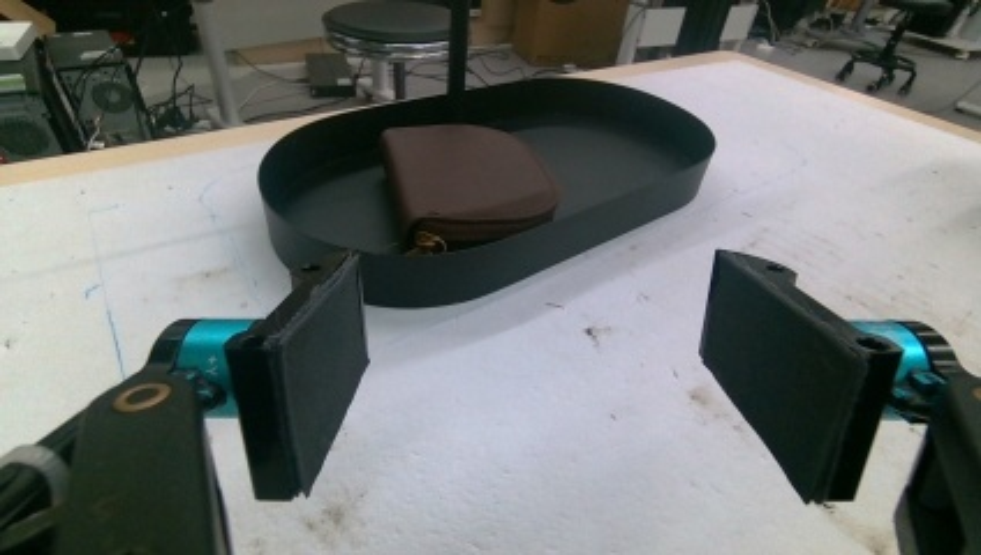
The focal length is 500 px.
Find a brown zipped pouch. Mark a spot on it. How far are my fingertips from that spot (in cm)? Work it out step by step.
Where the fingertips would meet: pixel (533, 310), depth ≈ 11.4 cm
Brown zipped pouch: pixel (470, 183), depth ≈ 25.4 cm
Forward = object depth - fingertip depth = 25.4 - 11.4 = 14.0 cm
Right of the fingertips ≈ -2.0 cm
Down from the fingertips ≈ -5.5 cm
Distance = sqrt(forward^2 + right^2 + down^2) = sqrt(14.0^2 + (-2.0)^2 + (-5.5)^2) = 15.2 cm
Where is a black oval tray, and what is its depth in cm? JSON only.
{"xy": [648, 195], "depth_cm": 28.1}
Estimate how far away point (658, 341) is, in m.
0.224
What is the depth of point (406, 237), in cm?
23.1
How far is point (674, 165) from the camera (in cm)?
36.0
